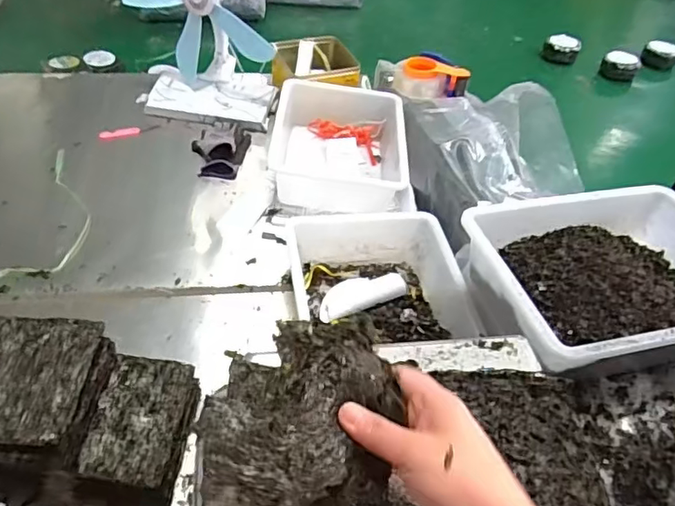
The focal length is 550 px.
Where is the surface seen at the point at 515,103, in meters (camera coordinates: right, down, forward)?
(0.436, -0.367, 1.387)

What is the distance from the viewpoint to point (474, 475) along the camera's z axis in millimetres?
313

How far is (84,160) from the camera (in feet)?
4.021

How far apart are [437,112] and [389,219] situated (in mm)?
372

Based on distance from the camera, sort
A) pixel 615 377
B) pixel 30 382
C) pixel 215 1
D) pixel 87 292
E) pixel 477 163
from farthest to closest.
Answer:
pixel 215 1 > pixel 477 163 > pixel 87 292 > pixel 615 377 > pixel 30 382

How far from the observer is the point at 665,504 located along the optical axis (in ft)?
2.075

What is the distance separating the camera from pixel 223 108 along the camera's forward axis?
136.0 centimetres

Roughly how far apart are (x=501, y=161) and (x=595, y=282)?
44.0 centimetres

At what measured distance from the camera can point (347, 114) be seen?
52.15 inches

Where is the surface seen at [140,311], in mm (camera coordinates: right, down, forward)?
(-338, 100, 931)

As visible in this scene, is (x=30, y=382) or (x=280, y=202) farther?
(x=280, y=202)

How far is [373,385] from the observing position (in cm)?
37.4

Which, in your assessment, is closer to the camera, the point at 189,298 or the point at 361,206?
the point at 189,298

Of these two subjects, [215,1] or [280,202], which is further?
[215,1]

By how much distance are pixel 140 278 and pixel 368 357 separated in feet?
2.371

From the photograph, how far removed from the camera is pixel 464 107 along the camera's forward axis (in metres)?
1.256

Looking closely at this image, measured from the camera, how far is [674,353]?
0.779 meters

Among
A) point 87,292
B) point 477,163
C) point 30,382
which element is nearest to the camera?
point 30,382

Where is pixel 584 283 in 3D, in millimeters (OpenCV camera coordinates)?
(325, 41, 745)

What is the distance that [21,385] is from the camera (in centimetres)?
66.4

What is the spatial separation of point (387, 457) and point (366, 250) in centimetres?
71.1

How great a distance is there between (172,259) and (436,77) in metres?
0.746

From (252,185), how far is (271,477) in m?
0.906
